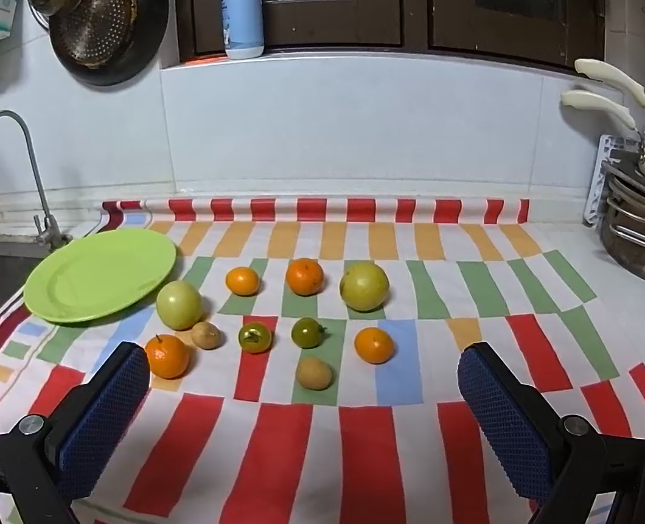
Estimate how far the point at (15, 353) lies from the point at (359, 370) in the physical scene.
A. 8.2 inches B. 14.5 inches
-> B.
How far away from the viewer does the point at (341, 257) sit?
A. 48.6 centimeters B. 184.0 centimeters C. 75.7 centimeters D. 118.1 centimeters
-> A.
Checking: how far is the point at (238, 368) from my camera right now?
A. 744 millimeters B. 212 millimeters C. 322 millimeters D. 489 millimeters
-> C.
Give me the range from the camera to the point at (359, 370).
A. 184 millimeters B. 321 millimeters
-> B.
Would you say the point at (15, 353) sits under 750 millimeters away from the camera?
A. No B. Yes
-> B.
